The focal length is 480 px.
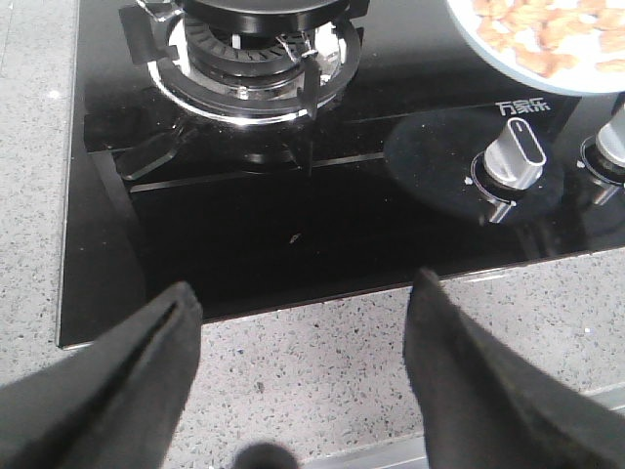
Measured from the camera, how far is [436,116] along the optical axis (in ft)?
1.310

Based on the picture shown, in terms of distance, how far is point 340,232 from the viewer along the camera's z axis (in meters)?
0.330

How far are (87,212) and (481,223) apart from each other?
273 mm

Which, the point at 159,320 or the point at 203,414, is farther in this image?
the point at 203,414

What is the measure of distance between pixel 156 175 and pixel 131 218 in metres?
0.039

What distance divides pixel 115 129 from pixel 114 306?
5.81 inches

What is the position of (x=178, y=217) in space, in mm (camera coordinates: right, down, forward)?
(-92, 3, 328)

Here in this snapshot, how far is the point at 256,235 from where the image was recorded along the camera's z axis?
324mm

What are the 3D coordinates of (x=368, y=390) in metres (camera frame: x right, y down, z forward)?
(0.032, 0.101, 0.274)

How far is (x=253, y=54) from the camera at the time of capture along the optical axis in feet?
1.235

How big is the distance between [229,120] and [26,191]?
151mm

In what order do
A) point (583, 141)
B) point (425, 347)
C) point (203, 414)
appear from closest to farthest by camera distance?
point (425, 347) < point (203, 414) < point (583, 141)

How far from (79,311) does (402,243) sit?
20.8cm

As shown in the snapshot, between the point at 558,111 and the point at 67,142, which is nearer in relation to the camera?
the point at 67,142

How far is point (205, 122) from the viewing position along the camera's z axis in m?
0.379

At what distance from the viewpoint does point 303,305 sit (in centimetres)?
30.0

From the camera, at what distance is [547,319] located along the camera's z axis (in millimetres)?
306

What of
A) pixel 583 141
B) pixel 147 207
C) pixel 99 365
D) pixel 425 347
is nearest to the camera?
pixel 99 365

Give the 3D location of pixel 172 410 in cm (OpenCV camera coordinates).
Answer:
(-2.8, 4.0, 9.7)

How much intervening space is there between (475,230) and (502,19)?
0.150m

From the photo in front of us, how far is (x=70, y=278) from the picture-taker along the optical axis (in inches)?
11.76

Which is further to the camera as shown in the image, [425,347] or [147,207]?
[147,207]

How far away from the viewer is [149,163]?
353mm
